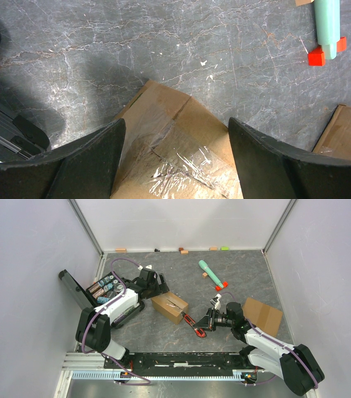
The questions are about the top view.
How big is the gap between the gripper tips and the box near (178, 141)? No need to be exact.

2 centimeters

